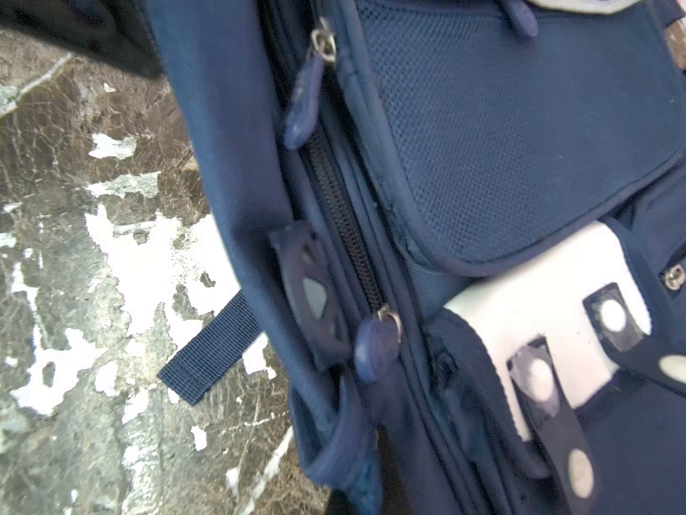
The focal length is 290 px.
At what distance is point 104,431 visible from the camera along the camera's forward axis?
150 mm

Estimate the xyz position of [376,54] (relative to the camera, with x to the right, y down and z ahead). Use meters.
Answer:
(0.010, -0.058, 0.087)

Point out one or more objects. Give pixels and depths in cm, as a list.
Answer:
- main zipper [347,232]: 9.0 cm

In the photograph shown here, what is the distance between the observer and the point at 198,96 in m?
0.065

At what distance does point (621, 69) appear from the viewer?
0.497 feet

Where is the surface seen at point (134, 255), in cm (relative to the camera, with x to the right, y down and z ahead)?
(-11.3, -0.1, 16.6)

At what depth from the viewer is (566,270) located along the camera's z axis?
11.9 cm

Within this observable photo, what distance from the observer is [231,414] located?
15.6 centimetres

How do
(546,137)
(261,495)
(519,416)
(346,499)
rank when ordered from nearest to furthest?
(346,499), (519,416), (546,137), (261,495)

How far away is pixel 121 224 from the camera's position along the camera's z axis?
16.9 cm

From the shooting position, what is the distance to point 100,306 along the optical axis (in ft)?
0.524

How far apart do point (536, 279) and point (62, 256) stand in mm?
232

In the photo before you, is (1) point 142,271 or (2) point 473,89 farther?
(1) point 142,271

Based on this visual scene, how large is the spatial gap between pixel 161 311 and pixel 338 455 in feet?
0.458

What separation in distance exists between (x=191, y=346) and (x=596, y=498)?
185 millimetres

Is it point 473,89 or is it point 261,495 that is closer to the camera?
point 473,89

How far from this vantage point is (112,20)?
78mm

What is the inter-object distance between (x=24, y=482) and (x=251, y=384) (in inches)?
4.06
